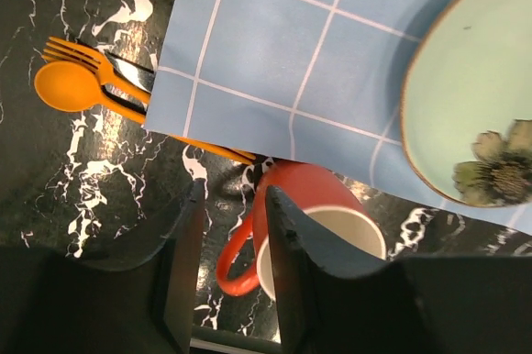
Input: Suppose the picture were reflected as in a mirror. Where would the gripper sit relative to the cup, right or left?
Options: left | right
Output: right
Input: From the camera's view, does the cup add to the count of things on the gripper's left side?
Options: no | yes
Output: no
